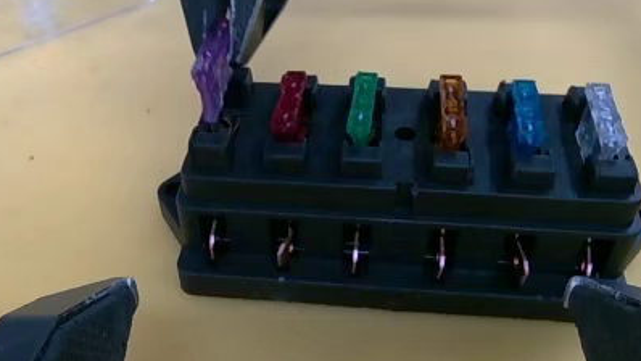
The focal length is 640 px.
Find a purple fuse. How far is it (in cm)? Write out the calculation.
Pixel: (213, 70)
Edge pixels: (212, 29), (212, 123)
Size in pixels = 123 - 29 = 94 px
Actual size ≈ 1.9 cm
Depth = focal length × actual size / size in pixels = 640 × 1.9 / 94 = 12.9 cm
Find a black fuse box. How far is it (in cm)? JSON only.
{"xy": [405, 210], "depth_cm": 13.0}
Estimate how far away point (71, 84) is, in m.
0.201
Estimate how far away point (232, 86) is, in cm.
13.7
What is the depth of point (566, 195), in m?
0.124
